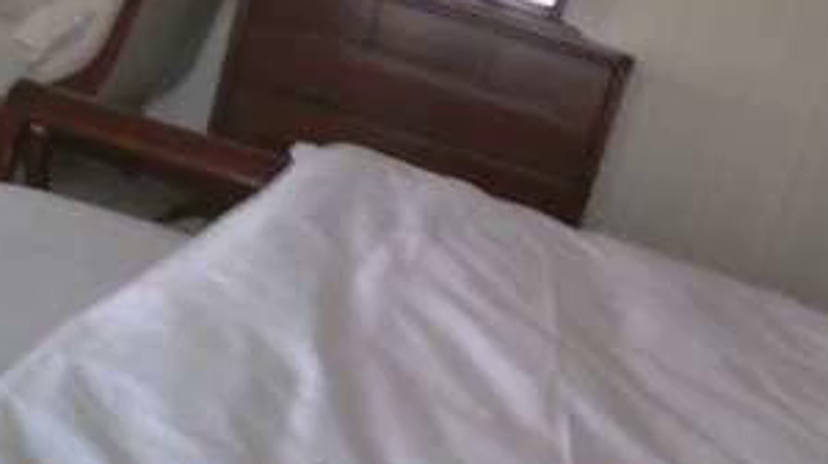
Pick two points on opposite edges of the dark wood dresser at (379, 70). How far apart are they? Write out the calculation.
Actual span ~ 113.6 cm
Endpoints: (232, 35), (608, 126)
Apparent span = sqrt((608 - 232)**2 + (126 - 35)**2) = 387 px
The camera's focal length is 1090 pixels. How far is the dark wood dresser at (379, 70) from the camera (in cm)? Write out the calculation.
Depth = focal length * actual span / apparent span = 1090 * 113.6 / 387 = 320.0 cm
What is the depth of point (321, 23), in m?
3.176
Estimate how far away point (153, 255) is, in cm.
153.7
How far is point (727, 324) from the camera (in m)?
1.417
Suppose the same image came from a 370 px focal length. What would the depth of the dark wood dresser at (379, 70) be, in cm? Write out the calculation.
Depth = focal length * actual span / apparent span = 370 * 113.6 / 387 = 108.6 cm
